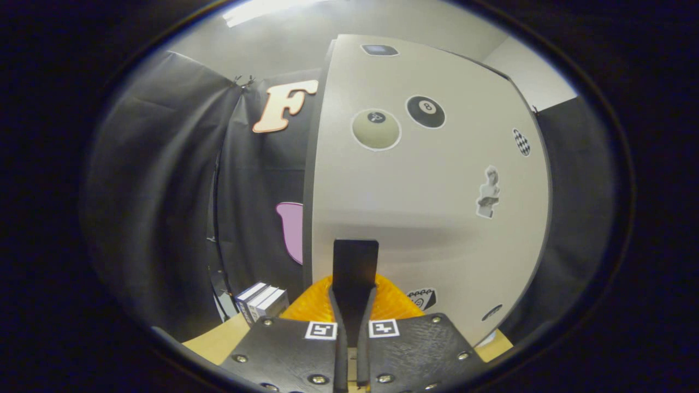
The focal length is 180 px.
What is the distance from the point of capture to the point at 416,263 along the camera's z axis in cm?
15.1

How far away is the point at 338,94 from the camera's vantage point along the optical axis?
0.491ft

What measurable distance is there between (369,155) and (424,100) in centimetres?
10.0

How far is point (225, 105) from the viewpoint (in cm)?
48.7

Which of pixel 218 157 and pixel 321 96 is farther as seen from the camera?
pixel 218 157

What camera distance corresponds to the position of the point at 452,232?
0.151 m

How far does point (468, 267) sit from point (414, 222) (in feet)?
0.304

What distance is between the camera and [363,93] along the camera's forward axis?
14.9 cm

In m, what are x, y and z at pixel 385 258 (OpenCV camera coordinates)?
(0.028, 0.056, 0.150)

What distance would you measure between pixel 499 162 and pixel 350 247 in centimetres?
19.5

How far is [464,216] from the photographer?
0.498 feet

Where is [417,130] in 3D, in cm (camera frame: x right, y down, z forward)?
(6.0, -7.9, 15.0)

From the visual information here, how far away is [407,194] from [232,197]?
0.655 m

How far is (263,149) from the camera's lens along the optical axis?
20.69 inches

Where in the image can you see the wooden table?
(218, 341)

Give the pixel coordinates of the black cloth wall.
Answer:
(153, 190)

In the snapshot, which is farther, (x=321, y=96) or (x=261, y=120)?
(x=261, y=120)

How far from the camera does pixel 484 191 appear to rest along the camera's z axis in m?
0.153

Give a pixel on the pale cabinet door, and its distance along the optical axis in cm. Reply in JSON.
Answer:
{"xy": [426, 180], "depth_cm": 15.0}

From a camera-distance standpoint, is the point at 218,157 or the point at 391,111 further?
the point at 218,157
